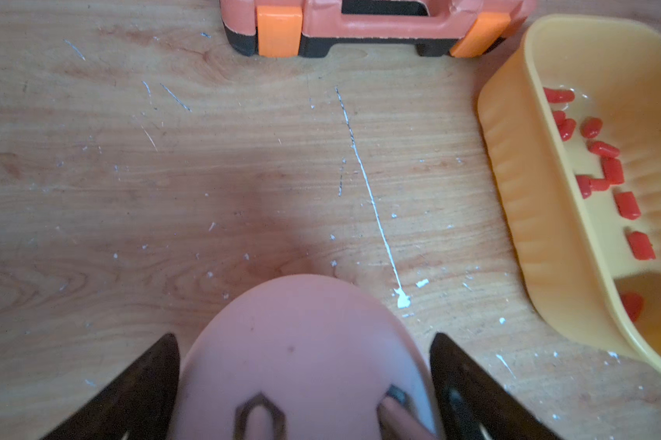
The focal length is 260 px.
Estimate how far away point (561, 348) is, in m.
0.203
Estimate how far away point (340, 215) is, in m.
0.206
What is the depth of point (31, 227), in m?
0.172
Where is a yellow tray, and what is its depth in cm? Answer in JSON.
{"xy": [603, 57], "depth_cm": 24.0}
